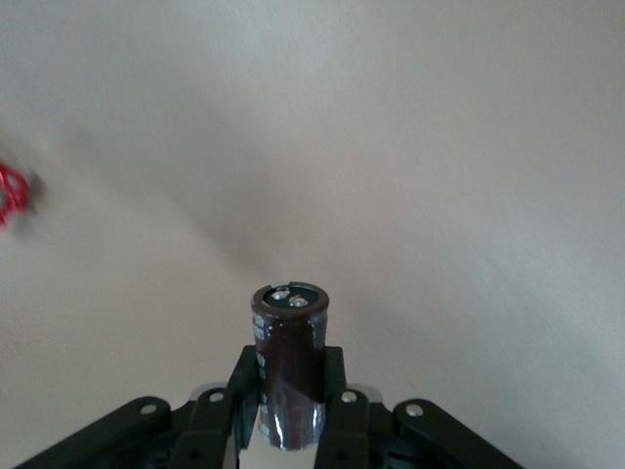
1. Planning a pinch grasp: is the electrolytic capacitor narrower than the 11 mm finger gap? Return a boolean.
false
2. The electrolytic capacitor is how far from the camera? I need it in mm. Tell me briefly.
Roughly 137 mm from the viewpoint.
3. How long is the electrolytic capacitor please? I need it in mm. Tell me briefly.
It measures roughly 66 mm.
